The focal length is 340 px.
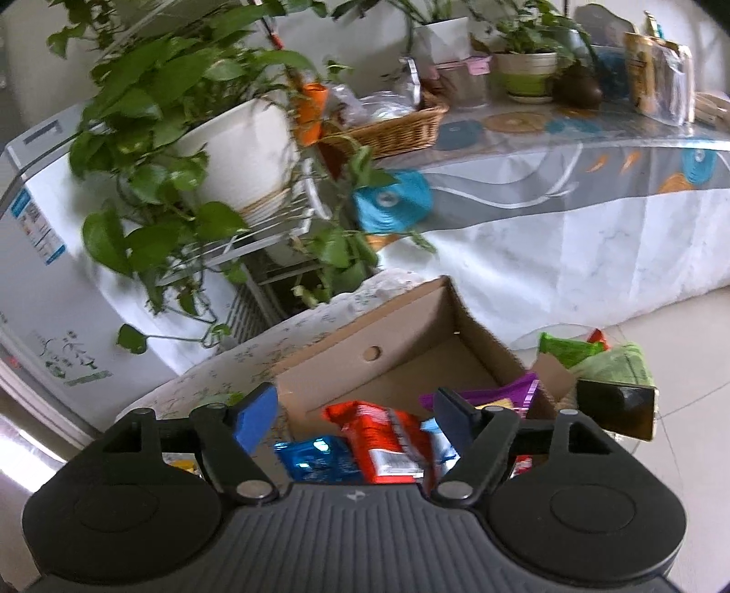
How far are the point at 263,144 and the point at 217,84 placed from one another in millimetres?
104

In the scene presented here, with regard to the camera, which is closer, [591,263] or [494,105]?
[591,263]

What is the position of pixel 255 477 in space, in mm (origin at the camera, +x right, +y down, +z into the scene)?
(-20, 33, 60)

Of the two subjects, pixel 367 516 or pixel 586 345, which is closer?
pixel 367 516

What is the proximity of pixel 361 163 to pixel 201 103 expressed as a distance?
0.212 m

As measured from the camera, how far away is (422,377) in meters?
0.334

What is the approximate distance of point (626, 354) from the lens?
1.226 feet

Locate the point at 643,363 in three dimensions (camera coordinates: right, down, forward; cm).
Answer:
(40.9, 7.4, 34.7)

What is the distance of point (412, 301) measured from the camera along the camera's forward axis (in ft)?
1.030

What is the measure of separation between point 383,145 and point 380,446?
40.7 centimetres

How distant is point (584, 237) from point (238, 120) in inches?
20.73

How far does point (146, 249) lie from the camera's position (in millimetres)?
305

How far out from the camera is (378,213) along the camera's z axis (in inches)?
17.67

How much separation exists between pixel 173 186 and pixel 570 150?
494mm

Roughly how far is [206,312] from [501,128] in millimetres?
607

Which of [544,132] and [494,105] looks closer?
[544,132]

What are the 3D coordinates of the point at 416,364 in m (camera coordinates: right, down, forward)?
(0.065, 0.056, 0.347)

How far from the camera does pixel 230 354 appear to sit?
49.9 centimetres

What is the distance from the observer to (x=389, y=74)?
57.6 cm

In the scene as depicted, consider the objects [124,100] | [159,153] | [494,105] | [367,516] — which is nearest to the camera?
[367,516]

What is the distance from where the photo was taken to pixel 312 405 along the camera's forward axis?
342 mm

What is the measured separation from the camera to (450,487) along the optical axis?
56 millimetres

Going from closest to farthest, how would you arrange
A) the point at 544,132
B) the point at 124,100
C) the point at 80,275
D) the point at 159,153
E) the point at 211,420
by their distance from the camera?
the point at 211,420, the point at 124,100, the point at 159,153, the point at 80,275, the point at 544,132
